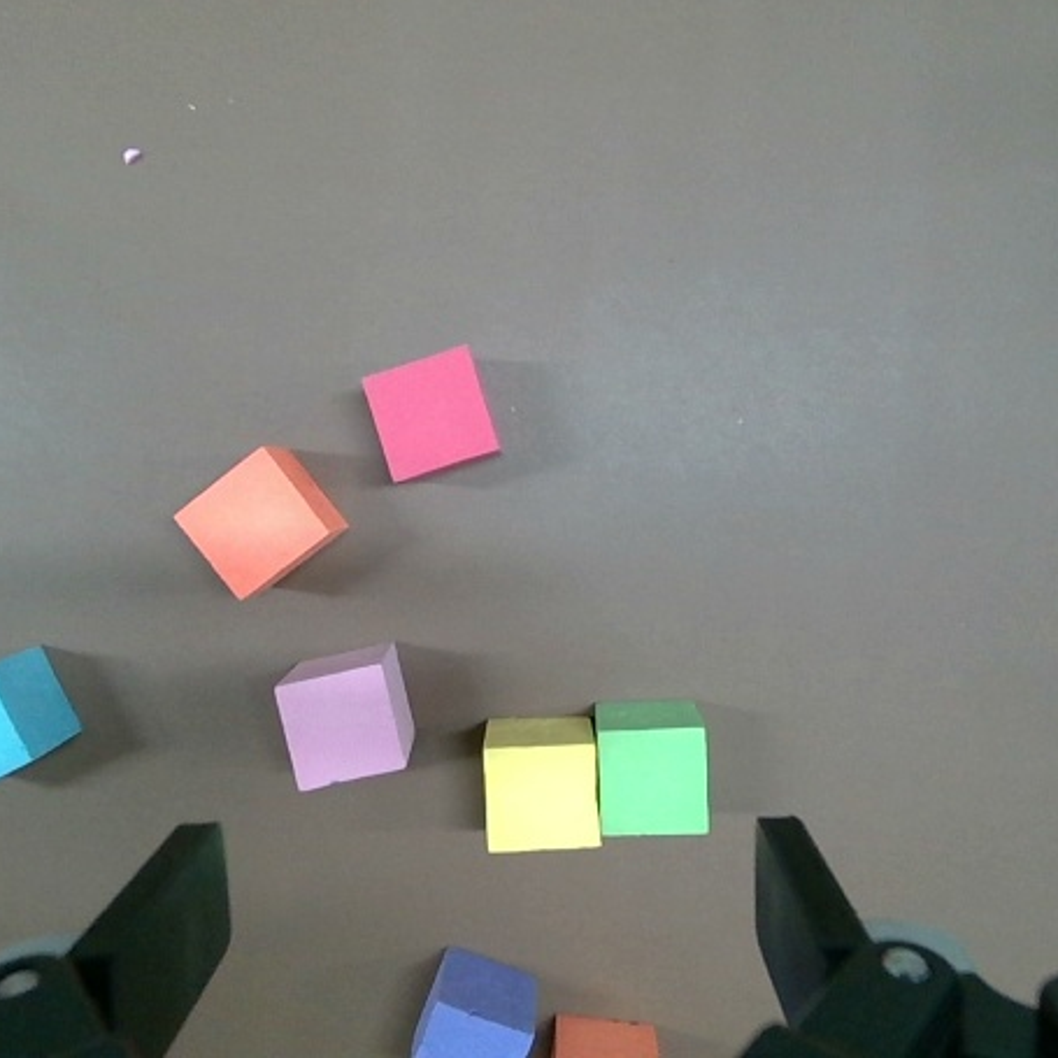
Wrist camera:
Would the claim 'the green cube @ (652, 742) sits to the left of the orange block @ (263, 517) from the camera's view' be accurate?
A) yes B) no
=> B)
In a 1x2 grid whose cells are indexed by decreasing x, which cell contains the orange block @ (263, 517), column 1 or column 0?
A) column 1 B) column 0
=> A)
